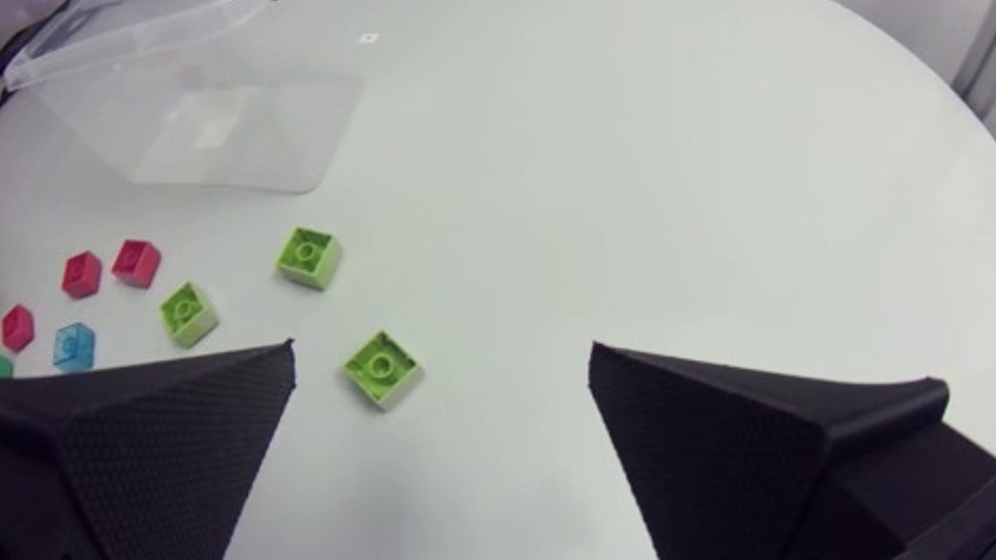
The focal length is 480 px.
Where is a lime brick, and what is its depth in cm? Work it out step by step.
Pixel: (381, 368)
Edge pixels: (361, 391), (405, 348)
Size in the image = sqrt((405 - 361)^2 + (391 - 348)^2) = 62 px
True size: about 3.5 cm
Depth = focal length * true size / size in the image = 480 * 3.5 / 62 = 27.1 cm
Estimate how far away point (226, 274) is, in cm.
32.8
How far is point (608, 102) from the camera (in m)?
0.37
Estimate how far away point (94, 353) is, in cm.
30.3
